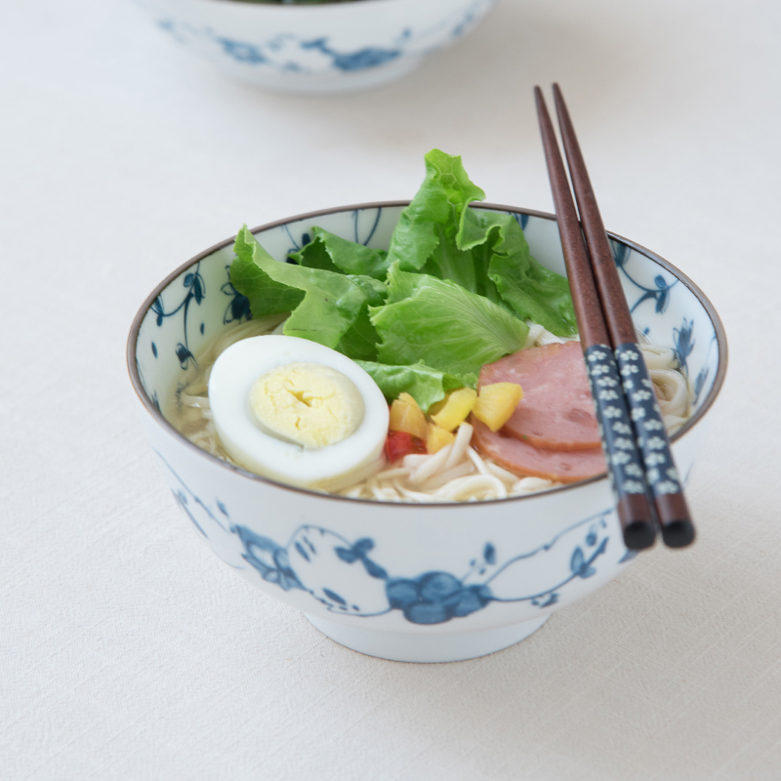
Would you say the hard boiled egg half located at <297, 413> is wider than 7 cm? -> No.
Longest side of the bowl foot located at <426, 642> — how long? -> Around 7.2 cm.
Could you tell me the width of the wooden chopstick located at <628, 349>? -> Around 0.7 cm.
